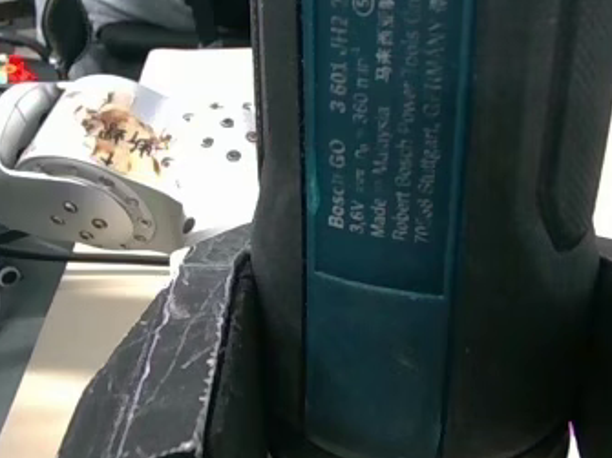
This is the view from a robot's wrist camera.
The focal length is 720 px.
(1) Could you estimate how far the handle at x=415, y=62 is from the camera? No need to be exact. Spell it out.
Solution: fifty-eight millimetres
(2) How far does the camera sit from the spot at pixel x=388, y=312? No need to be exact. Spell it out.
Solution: sixty-eight millimetres
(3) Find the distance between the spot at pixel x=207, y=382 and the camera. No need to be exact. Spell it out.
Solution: sixty-three millimetres
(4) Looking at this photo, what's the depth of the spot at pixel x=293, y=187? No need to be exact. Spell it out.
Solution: sixty-seven millimetres
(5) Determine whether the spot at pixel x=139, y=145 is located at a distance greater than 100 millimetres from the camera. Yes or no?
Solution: yes
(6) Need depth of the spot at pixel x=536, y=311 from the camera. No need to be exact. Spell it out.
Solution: sixty-eight millimetres
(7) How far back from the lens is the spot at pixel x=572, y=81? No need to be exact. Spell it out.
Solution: fifty-nine millimetres
